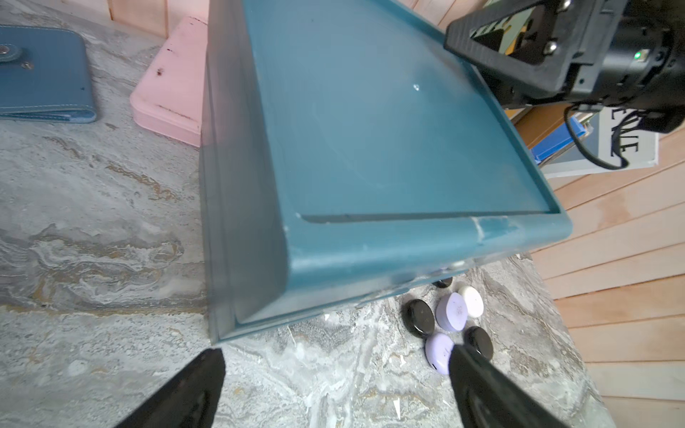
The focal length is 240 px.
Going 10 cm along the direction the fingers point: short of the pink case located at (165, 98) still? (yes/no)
Yes
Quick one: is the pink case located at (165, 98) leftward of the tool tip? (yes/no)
Yes
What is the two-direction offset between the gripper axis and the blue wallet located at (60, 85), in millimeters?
Left: 275 mm and up: 92 mm
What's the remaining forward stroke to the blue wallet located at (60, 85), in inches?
Roughly 8.2 in
